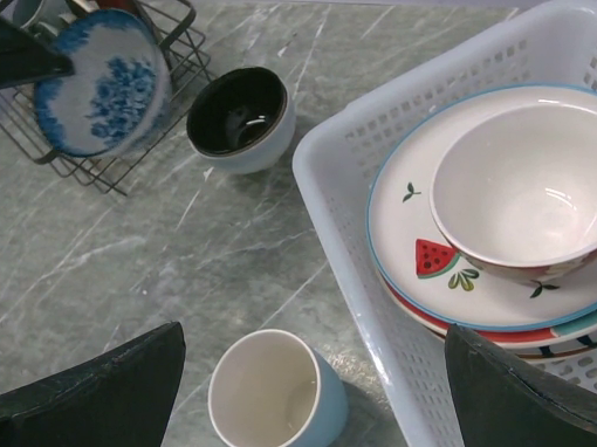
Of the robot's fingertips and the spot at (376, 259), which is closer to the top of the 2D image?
the spot at (376, 259)
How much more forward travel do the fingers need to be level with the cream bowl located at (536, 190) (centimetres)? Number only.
15
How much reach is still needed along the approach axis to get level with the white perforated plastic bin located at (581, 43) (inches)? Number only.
11
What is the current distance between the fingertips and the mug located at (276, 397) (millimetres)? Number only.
244
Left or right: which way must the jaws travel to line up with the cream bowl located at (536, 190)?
right
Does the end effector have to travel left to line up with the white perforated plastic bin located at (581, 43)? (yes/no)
no
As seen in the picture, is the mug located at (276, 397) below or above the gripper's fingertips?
below
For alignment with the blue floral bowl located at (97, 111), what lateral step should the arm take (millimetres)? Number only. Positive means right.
-193
